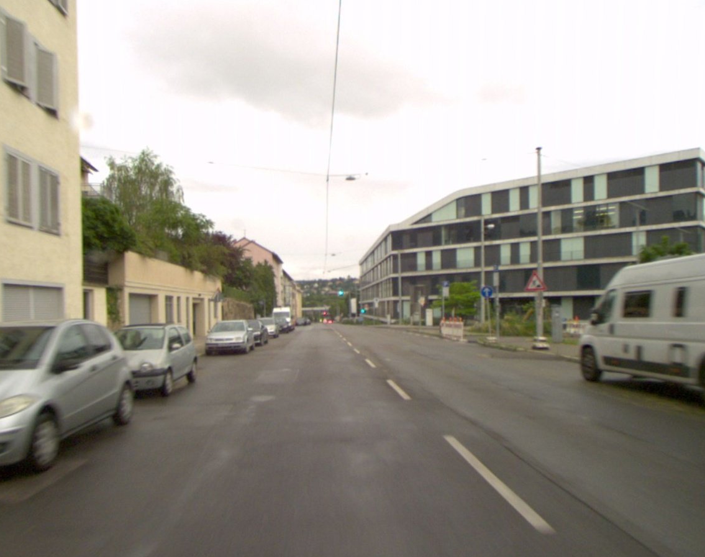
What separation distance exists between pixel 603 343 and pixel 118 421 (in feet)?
31.2

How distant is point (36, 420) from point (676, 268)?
9751 mm

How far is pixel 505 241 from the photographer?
7840cm

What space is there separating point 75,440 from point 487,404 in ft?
18.3

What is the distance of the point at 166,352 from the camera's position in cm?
1112

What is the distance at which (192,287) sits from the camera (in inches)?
1324

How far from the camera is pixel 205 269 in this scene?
120 ft

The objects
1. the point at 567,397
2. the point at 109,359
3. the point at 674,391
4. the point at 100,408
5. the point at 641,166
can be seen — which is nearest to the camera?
the point at 100,408

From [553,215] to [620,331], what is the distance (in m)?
66.9

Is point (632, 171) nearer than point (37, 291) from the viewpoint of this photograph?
No

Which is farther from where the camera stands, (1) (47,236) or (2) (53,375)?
(1) (47,236)

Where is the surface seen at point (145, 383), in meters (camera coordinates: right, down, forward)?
(-3.93, 1.99, 10.28)

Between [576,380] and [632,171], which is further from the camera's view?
[632,171]

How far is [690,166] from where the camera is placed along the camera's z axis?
6493cm

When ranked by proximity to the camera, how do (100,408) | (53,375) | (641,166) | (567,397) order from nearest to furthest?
(53,375)
(100,408)
(567,397)
(641,166)

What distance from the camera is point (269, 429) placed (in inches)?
319

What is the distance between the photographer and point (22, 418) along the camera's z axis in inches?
206

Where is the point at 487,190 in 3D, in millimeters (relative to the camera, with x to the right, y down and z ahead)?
(18222, -11782, 80431)

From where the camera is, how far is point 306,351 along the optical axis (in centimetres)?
2299

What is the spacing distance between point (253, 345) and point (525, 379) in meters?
15.7

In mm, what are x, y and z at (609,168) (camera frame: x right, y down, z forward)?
(30022, -12688, 70142)

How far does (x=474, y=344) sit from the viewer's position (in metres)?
22.3

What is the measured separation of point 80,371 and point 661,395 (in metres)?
8.78
